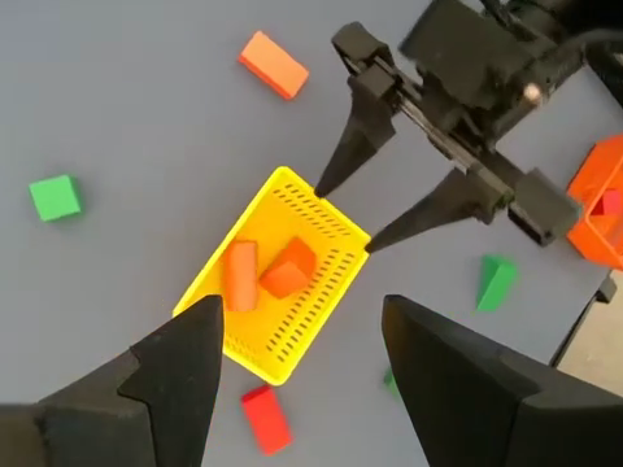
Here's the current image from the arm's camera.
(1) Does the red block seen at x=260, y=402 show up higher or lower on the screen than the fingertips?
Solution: lower
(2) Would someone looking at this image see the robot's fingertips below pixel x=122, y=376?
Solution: no
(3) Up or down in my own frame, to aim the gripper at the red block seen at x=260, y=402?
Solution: down
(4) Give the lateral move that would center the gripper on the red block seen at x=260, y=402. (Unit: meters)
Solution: 0.021 m left
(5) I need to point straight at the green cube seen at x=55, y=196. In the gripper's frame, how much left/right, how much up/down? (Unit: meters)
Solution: 0.178 m left, 0.025 m down
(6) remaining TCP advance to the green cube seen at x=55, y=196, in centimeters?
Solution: approx. 21.8 cm
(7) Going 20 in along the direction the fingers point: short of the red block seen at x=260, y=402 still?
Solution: no
